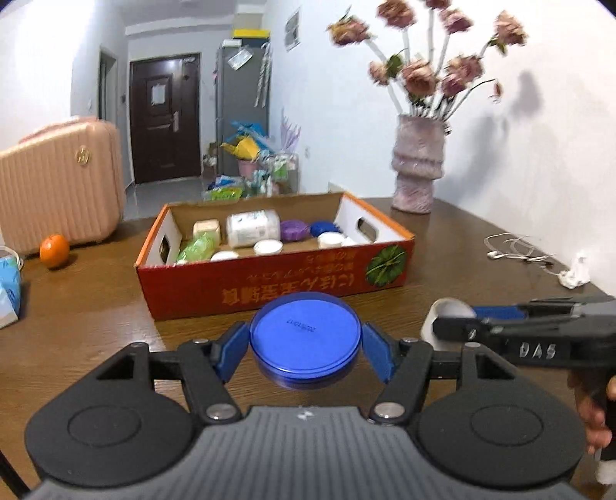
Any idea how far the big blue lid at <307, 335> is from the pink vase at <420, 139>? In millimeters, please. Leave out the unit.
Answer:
598
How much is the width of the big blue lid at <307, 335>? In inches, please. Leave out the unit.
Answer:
2.2
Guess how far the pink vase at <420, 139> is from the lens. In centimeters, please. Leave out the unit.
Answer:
58.6
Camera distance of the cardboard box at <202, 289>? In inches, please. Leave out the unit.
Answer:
11.3
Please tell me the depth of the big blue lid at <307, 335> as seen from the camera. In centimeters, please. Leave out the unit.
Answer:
14.3
